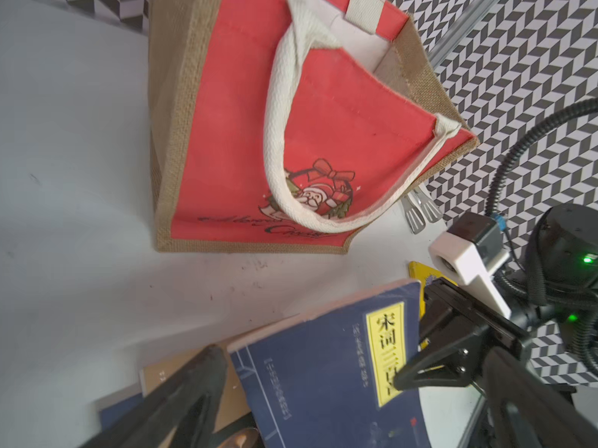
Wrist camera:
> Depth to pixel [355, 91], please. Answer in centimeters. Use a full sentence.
Pixel [355, 91] has a depth from the camera of 17.4cm.
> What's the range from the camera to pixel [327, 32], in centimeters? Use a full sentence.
The camera sees pixel [327, 32] at a depth of 14.6cm.
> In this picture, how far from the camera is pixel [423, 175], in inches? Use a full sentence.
Measured from the camera, pixel [423, 175] is 10.6in away.
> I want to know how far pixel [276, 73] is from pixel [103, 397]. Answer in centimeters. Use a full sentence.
The segment joining pixel [276, 73] and pixel [103, 397] has a length of 26.4cm.
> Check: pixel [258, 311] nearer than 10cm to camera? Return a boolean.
False
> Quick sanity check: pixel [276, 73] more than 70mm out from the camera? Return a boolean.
True
